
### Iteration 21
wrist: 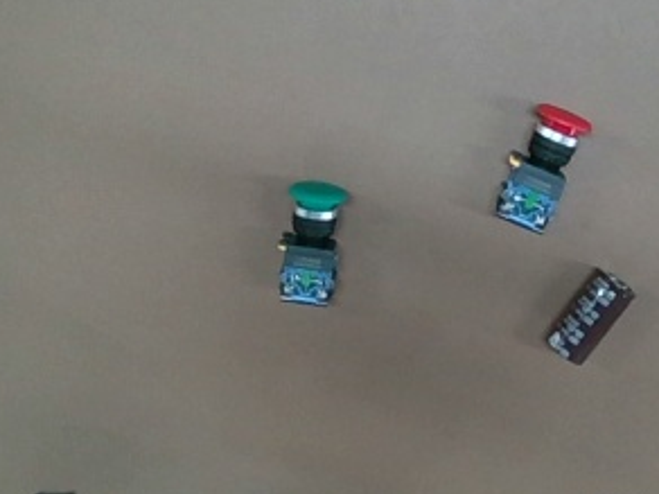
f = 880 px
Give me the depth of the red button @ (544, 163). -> 0.555 m
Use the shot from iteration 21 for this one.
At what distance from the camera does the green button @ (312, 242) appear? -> 0.586 m

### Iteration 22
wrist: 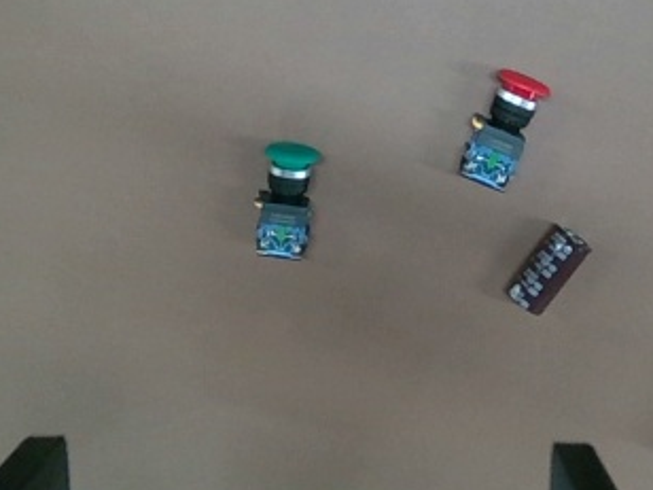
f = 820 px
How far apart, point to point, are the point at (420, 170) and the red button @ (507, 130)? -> 0.072 m

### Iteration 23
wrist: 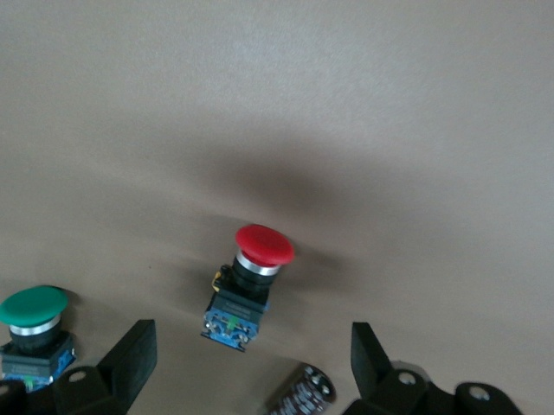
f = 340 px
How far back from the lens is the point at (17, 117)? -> 0.215 m
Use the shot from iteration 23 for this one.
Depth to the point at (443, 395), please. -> 0.103 m
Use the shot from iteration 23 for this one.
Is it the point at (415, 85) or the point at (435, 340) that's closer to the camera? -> The point at (415, 85)
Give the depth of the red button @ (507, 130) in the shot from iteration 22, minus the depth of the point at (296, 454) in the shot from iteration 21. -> -0.099 m
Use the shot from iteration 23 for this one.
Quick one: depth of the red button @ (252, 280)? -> 0.210 m
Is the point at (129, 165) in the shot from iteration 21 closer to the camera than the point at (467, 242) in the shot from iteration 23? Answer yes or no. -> No
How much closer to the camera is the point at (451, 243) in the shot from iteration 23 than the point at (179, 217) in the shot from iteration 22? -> 0.395 m
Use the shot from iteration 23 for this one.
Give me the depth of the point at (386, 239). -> 0.227 m
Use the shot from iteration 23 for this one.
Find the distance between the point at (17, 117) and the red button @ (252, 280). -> 0.185 m
